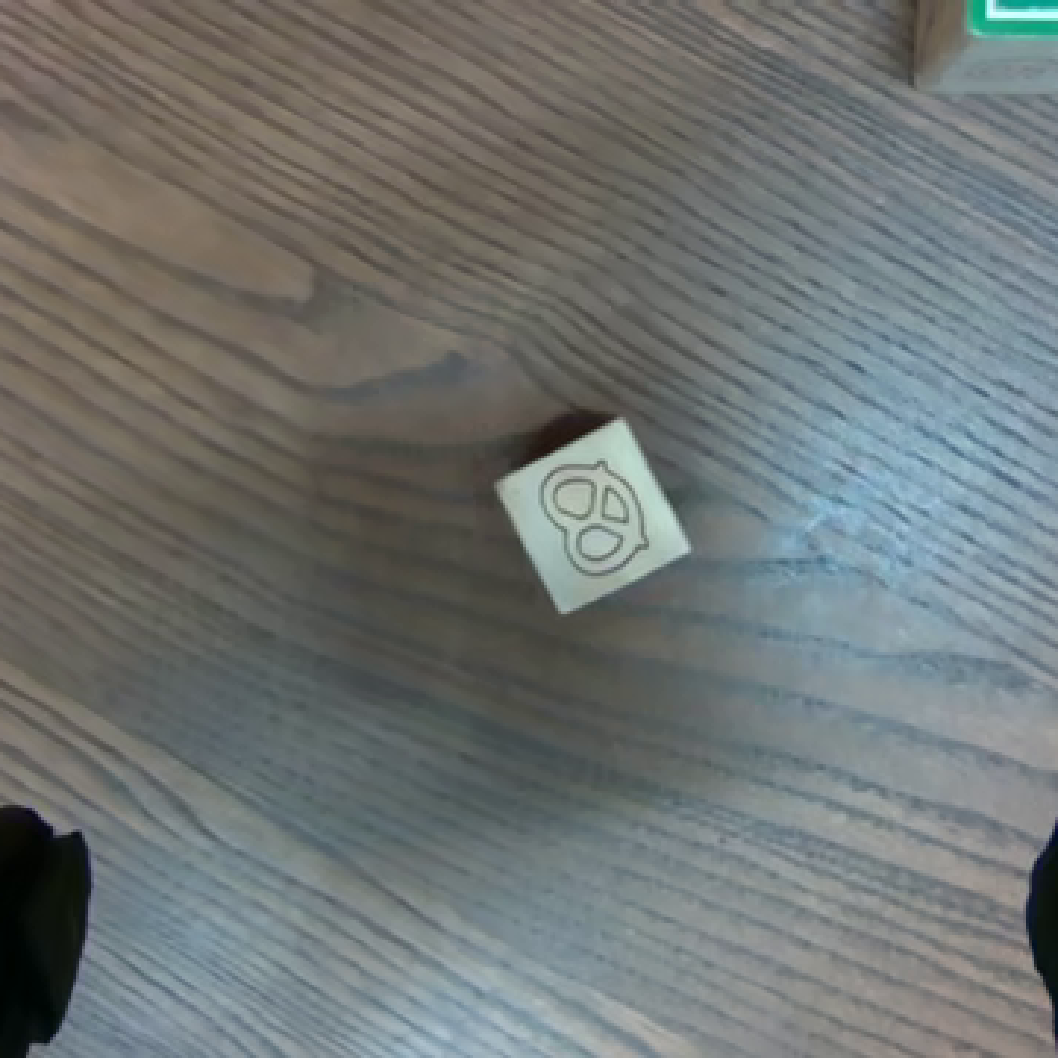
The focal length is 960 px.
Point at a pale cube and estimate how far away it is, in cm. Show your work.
Position in the image: (595, 521)
Edges: (559, 450), (627, 586)
Span in pixels = √((627 − 559)² + (586 − 450)²) = 152 px
Actual span ≈ 3.0 cm
Distance from the camera = focal length × actual span ÷ span in pixels = 960 × 3.0 ÷ 152 = 18.9 cm
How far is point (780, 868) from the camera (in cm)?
22.5
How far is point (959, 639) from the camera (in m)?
0.215
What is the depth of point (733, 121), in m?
0.208
